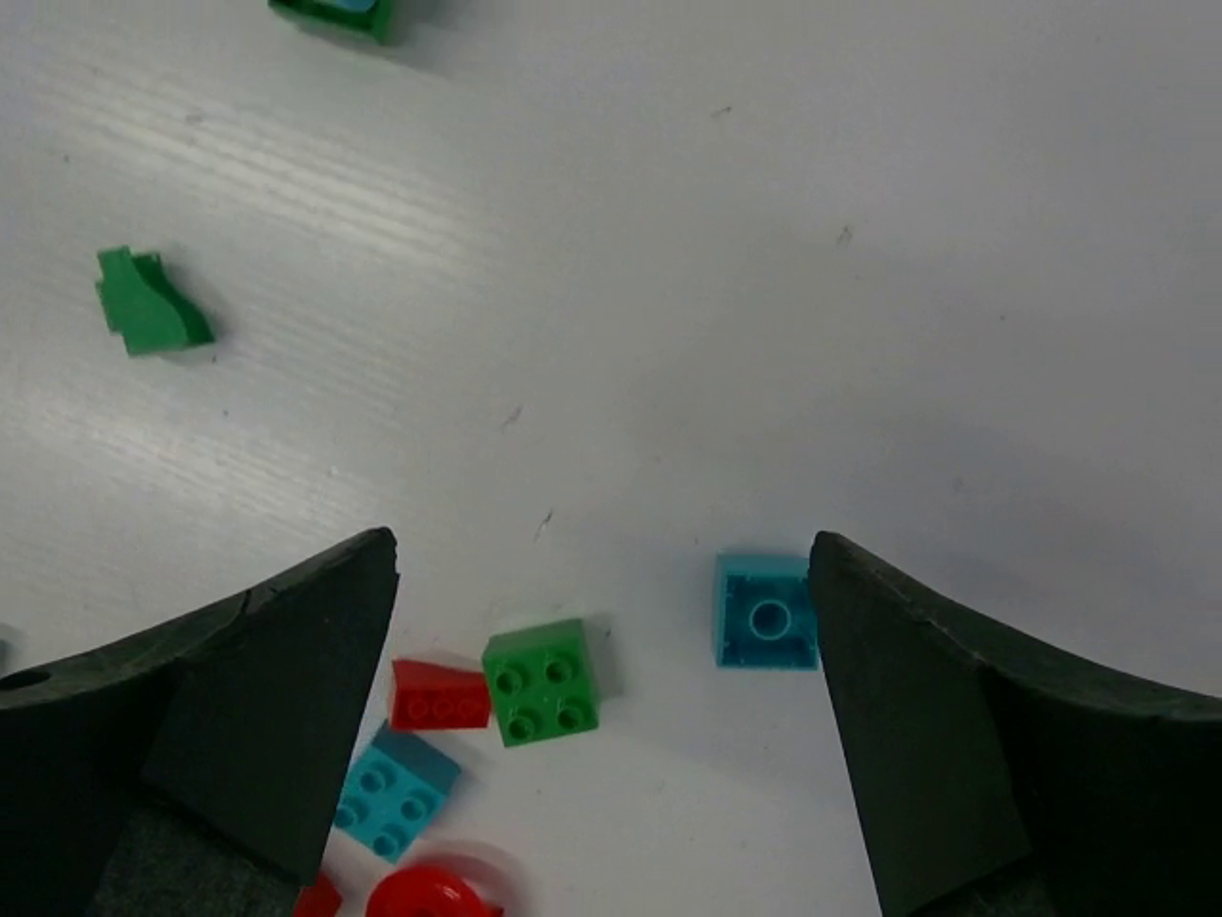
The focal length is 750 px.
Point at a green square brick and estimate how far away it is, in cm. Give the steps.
Pixel: (541, 679)
Endpoints: (528, 628), (553, 738)
Size in the image = √((553 - 528)² + (738 - 628)²) = 113 px
Actual size ≈ 3.5 cm
Distance = focal length · actual size / size in the image = 750 · 3.5 / 113 = 23.2 cm
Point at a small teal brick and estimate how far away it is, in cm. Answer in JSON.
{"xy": [396, 788], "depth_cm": 24.2}
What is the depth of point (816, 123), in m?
0.231
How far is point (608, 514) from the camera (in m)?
0.248
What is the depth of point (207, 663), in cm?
8.4
